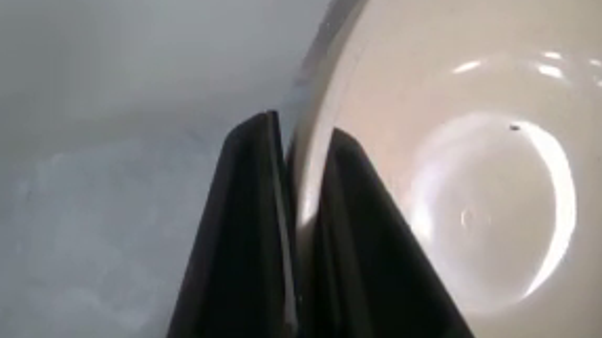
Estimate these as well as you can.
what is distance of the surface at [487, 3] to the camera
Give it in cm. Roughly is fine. 16 cm
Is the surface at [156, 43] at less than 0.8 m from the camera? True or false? true
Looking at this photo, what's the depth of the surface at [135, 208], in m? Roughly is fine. 0.76 m
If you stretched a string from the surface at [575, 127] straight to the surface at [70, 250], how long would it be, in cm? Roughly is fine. 65 cm
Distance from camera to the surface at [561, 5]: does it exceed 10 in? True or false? false
